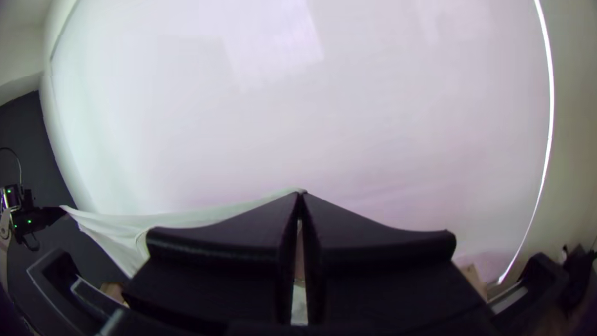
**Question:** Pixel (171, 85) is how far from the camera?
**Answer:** 0.382 m or so.

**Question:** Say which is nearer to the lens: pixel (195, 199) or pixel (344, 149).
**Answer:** Pretty sure it's pixel (344, 149).

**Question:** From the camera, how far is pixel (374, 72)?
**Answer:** 0.311 m.

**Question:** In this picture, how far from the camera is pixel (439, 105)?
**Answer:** About 0.313 m from the camera.

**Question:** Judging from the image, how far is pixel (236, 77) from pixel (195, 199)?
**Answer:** It's about 0.318 m.

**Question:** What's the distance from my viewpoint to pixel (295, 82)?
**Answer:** 0.340 m or so.

